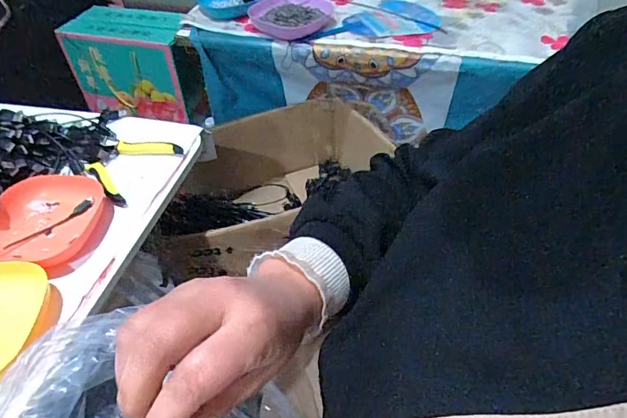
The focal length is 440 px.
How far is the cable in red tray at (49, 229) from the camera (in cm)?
53.2
